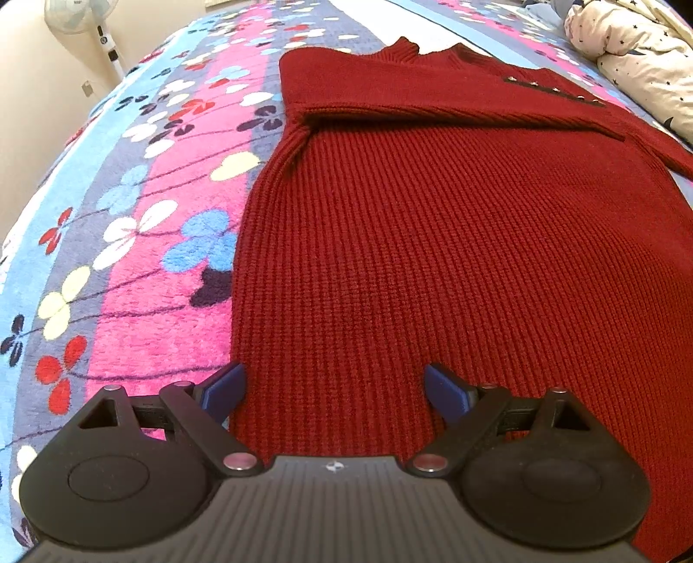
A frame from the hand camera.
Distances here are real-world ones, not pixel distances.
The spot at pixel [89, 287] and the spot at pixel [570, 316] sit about 34.0 cm from each other.
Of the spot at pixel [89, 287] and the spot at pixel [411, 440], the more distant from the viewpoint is the spot at pixel [89, 287].
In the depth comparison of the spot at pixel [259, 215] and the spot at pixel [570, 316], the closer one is the spot at pixel [570, 316].
